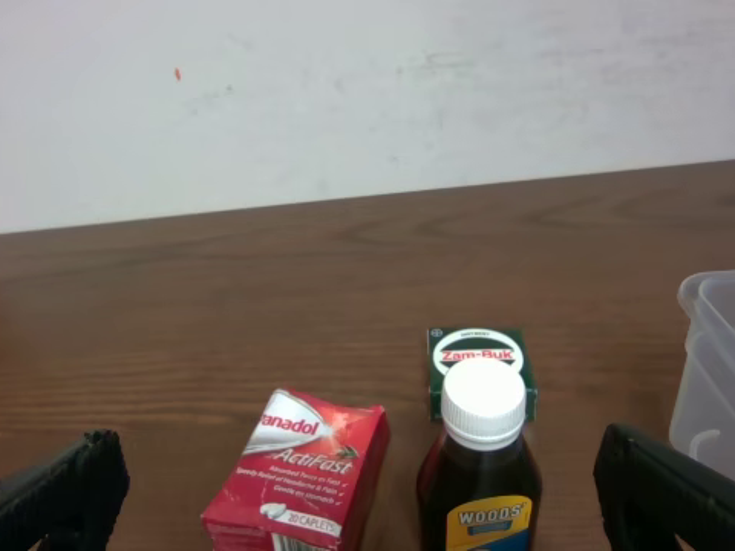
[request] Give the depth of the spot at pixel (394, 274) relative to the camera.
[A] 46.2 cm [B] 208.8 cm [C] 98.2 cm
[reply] A
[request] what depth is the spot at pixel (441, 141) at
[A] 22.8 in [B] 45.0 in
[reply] A
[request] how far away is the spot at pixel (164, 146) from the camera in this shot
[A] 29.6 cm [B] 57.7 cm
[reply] B
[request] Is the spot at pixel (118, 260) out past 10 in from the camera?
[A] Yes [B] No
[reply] A
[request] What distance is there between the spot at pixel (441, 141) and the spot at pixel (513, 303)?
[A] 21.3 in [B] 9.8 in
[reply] B
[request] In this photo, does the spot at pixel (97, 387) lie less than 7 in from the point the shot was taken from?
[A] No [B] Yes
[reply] A
